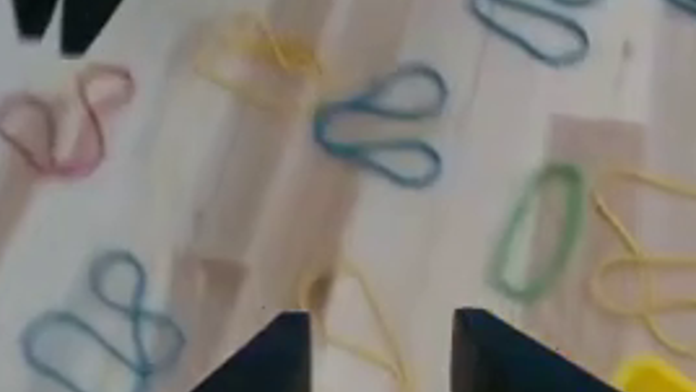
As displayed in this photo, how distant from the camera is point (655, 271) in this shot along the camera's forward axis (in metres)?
0.392

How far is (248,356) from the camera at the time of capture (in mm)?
89

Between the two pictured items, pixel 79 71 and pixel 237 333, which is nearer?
pixel 237 333

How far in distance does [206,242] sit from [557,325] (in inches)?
6.87

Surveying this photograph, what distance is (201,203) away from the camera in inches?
17.20

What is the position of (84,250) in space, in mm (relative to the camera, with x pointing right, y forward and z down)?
(-137, 430, 28)

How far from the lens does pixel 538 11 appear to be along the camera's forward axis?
1.578 ft

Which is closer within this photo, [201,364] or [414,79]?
[201,364]

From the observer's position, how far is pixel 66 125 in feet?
1.557

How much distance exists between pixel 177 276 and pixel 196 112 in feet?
0.333

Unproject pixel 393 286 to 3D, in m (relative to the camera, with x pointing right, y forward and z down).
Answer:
(0.021, 0.401, 0.043)

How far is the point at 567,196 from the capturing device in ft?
1.369

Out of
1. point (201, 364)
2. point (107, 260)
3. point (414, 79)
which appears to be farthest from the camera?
point (414, 79)

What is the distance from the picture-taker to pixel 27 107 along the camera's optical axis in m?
0.485

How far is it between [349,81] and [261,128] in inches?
2.21

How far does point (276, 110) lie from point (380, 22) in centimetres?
8.3

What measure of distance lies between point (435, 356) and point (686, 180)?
0.152 m

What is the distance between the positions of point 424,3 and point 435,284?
0.592 feet

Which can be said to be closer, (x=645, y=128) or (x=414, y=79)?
(x=645, y=128)

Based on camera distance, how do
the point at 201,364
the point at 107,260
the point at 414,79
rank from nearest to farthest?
1. the point at 201,364
2. the point at 107,260
3. the point at 414,79

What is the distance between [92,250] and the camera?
42.9 centimetres

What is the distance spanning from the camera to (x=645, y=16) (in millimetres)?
472

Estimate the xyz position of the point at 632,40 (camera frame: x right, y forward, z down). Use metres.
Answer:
(0.154, 0.464, -0.085)
